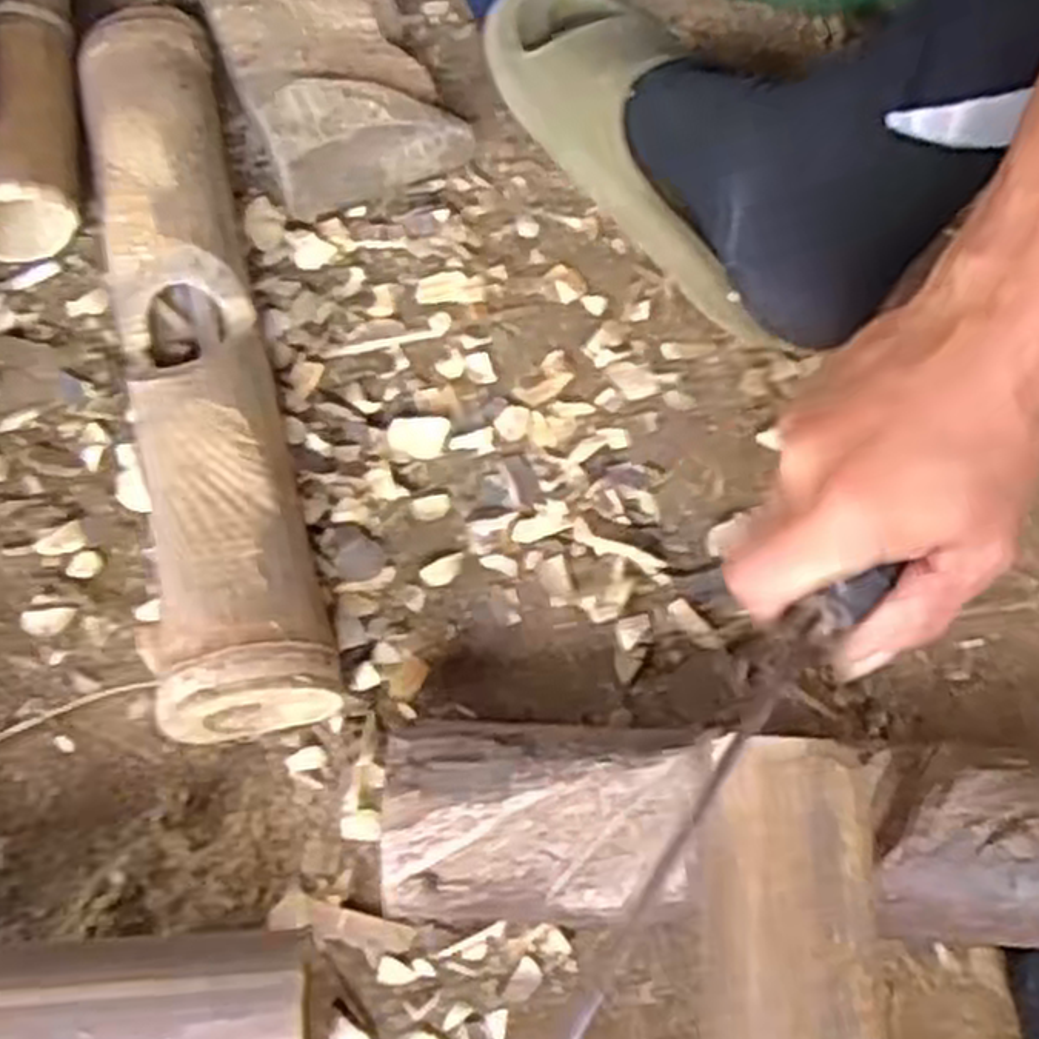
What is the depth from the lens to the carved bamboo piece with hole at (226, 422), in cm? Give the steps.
Edge pixels: (157, 4), (249, 742)
Physical size across the line of sight ≈ 36.7 cm
Size in the image = √((249 − 157)² + (742 − 4)²) = 744 px
Focal length ≈ 1190 px
Depth = focal length × physical size ÷ size in the image = 1190 × 36.7 ÷ 744 = 58.7 cm
